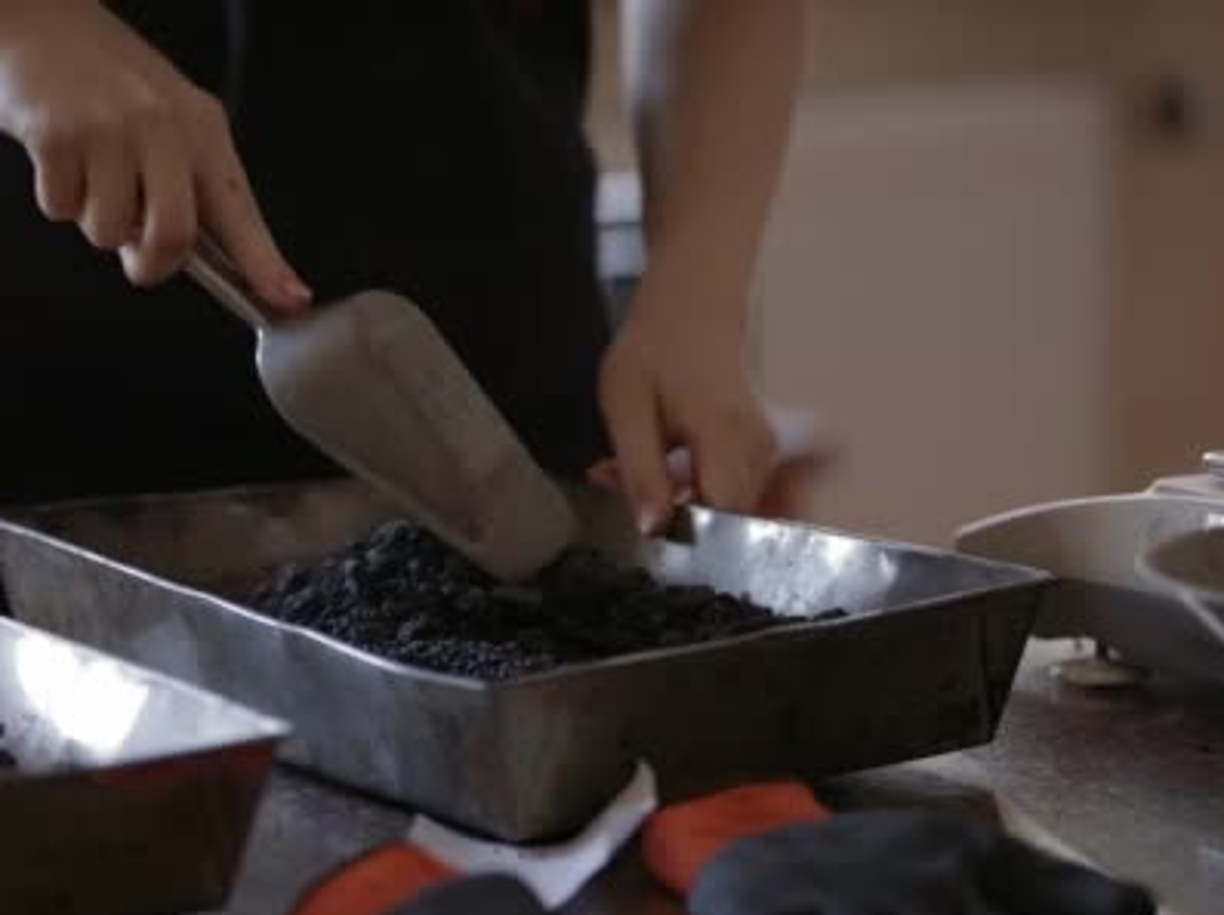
The vector from the black granule pile at pixel column 491, row 614 to the metal scoop at pixel column 405, row 420 has a length of 9 centimeters.
The distance from the metal tray at pixel column 568, row 713 to the spot at column 587, row 790 is 3 centimeters.
When the spot at column 467, row 66 and the metal scoop are compared by camera distance, the farther is the spot at column 467, row 66.
The spot at column 94, row 93 sits 173 centimeters from the camera.
From the look of it, the black granule pile at pixel column 491, row 614 is 172 centimeters from the camera.
